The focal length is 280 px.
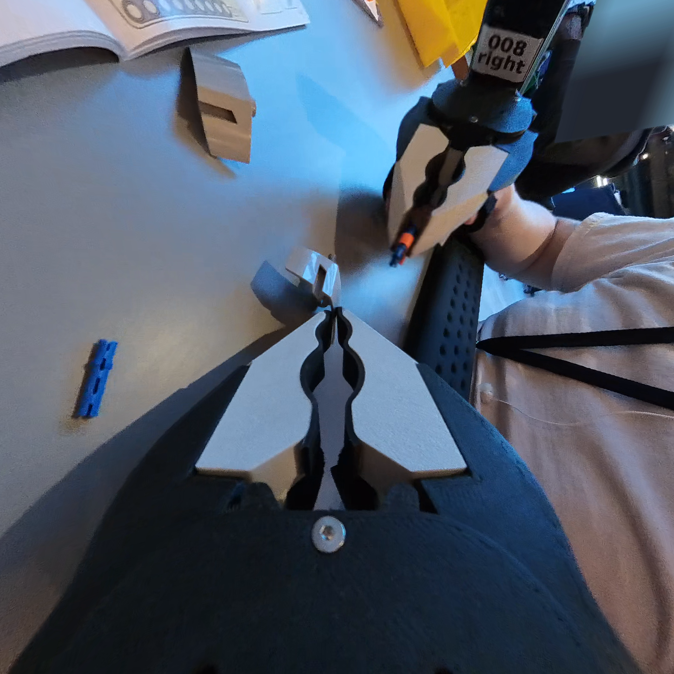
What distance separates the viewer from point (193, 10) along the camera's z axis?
131 mm

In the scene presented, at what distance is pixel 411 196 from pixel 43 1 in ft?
0.54

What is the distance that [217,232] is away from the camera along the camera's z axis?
132 mm

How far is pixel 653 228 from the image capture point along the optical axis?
33.4 cm

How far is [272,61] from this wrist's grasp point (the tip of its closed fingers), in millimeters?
170

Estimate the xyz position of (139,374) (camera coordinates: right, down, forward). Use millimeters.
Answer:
(-70, 13, 100)

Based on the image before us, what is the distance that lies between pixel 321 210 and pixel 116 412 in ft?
0.53

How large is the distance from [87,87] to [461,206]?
184 mm

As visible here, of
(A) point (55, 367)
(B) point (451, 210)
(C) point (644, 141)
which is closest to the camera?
(A) point (55, 367)

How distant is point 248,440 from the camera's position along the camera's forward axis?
0.07 meters

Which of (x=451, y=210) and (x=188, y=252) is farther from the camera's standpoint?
(x=451, y=210)

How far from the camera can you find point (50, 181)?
3.62 inches

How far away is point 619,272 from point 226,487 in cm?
43.6

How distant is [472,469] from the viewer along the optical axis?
64 mm

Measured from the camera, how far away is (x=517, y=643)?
39mm

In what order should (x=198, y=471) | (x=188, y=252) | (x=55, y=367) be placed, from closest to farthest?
(x=198, y=471), (x=55, y=367), (x=188, y=252)

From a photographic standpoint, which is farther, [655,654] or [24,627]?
[655,654]

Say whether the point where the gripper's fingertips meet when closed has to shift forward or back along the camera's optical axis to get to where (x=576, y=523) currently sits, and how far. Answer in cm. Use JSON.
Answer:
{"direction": "forward", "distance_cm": 6.2}

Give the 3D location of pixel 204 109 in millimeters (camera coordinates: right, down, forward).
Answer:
(-60, -103, 128)

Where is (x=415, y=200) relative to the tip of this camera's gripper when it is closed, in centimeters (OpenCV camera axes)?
(5.1, -7.3, 2.9)

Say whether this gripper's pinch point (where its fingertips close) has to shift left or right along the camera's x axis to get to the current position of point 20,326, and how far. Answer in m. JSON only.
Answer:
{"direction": "left", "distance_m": 0.091}

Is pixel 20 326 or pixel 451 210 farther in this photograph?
pixel 451 210

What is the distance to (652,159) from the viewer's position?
15.520 ft

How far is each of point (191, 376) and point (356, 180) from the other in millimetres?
201

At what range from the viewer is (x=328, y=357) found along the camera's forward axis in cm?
17.1

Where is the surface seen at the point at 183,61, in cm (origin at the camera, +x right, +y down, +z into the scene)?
(-7.3, -13.1, 13.5)

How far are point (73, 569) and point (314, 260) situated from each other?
0.13 meters
